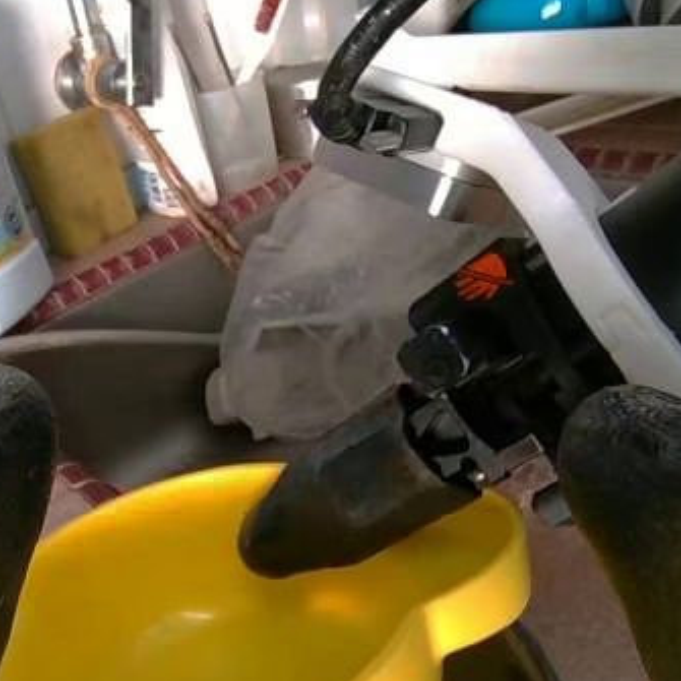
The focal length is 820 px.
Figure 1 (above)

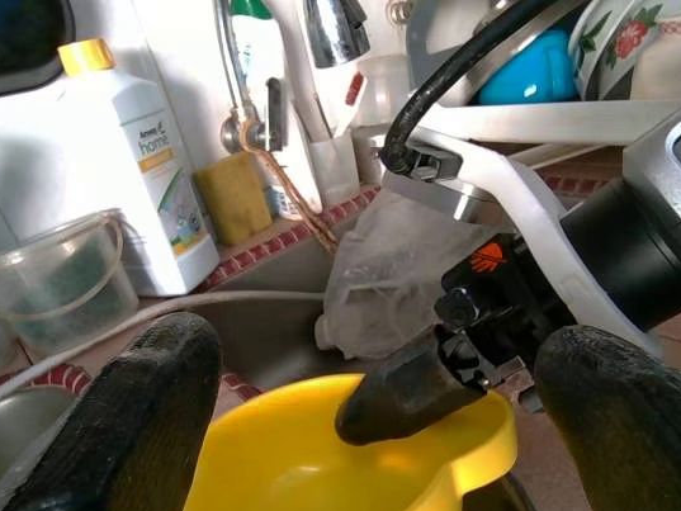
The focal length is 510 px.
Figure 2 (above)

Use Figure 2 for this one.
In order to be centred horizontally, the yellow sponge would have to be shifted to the right.
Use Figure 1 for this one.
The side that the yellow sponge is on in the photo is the left.
